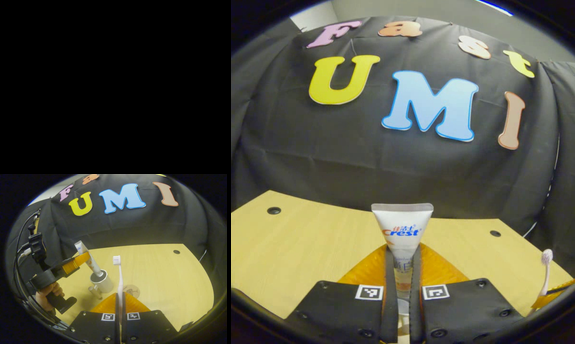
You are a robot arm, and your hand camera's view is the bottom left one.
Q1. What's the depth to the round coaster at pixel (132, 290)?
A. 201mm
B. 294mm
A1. B. 294mm

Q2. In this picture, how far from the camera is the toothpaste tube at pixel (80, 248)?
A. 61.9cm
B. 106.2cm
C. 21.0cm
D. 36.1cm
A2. C. 21.0cm

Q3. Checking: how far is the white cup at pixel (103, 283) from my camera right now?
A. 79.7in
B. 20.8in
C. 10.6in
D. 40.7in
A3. C. 10.6in

